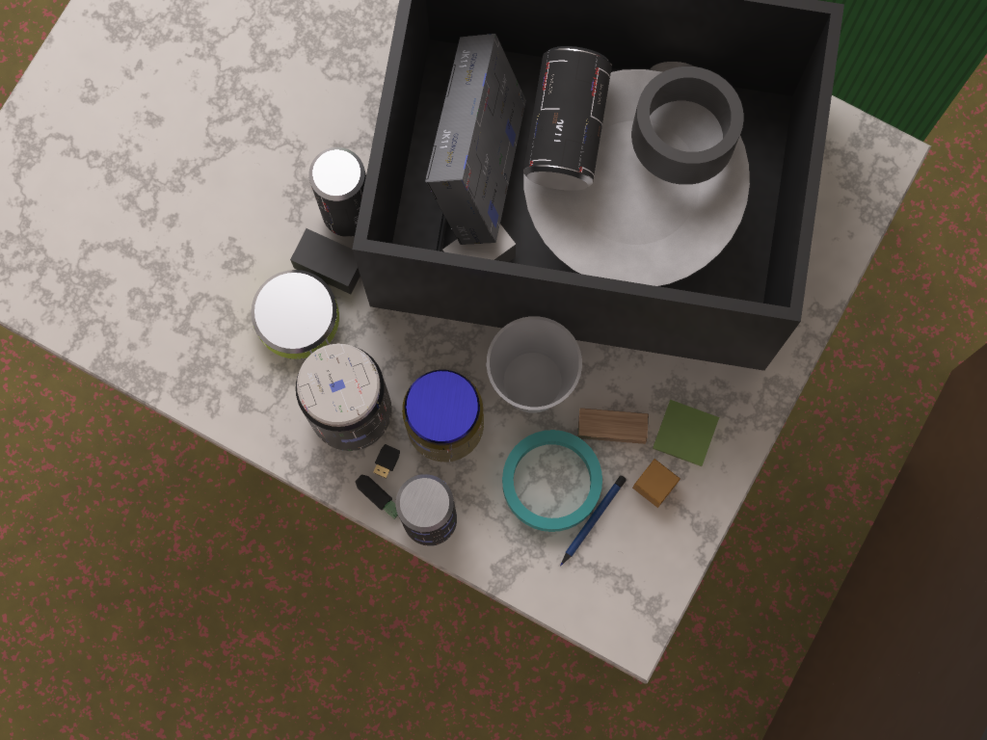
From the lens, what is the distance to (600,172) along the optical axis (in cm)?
172.8

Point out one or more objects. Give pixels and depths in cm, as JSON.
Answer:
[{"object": "block", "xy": [327, 260], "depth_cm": 177.7}, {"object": "plug", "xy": [386, 461], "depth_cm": 176.4}]

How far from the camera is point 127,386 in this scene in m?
1.79

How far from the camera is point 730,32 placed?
1.71 metres

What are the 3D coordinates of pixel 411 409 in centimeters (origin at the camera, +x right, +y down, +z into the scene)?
(-7.7, 3.7, 167.6)

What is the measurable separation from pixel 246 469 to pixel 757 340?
1.02 meters

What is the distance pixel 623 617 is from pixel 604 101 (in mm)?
496

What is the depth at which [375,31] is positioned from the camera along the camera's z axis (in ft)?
6.10

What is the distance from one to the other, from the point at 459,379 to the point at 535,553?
0.20 meters

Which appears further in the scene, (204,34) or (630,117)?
(204,34)

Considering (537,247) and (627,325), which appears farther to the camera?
(537,247)

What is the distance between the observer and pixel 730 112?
1.66 metres

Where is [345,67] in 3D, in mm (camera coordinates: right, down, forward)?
(-153, -312, 1853)

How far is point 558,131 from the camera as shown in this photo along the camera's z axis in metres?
1.65

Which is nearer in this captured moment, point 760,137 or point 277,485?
point 760,137

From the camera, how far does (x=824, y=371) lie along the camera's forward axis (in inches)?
98.77

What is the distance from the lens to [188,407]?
178.3 centimetres

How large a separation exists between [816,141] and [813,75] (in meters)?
0.10
